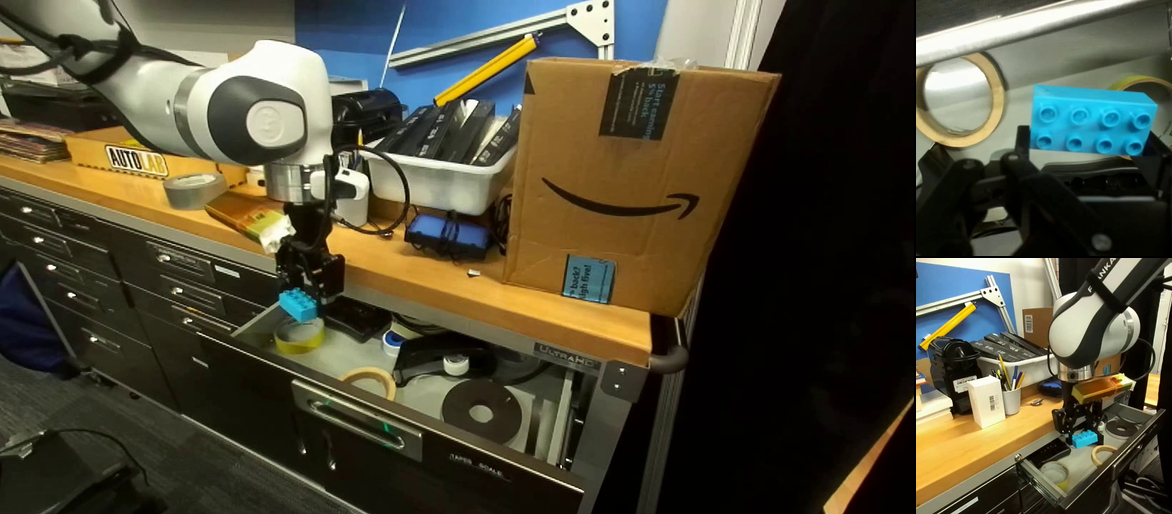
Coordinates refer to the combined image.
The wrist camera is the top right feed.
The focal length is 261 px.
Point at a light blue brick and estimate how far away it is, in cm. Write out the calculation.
Location: (1092, 122)
Edges: (1031, 116), (1152, 124)
Span in pixels = √((1152 - 1031)² + (124 - 116)²) = 121 px
True span ≈ 6.7 cm
Distance from the camera = focal length × true span / span in pixels = 261 × 6.7 / 121 = 14.5 cm
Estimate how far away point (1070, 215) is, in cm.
7.6
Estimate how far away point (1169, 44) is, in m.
0.270
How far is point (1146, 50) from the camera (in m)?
0.277
